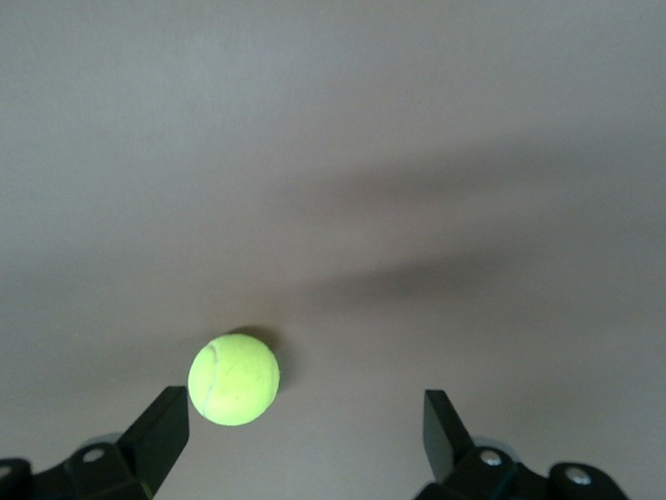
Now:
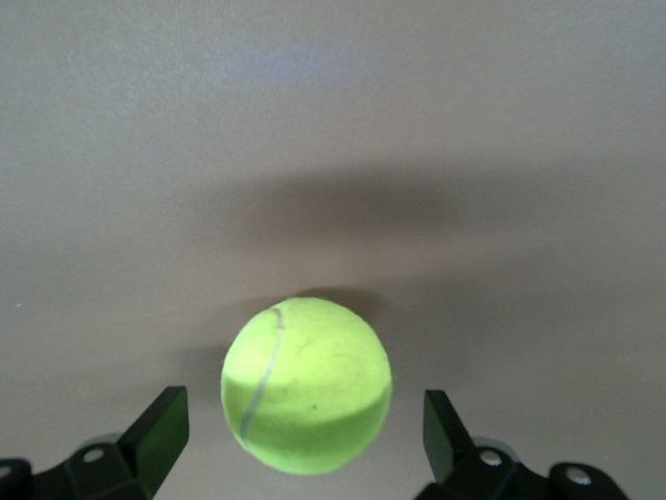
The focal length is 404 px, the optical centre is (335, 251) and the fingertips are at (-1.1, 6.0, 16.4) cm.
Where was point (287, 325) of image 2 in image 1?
[219, 358]
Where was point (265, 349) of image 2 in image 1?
[209, 371]
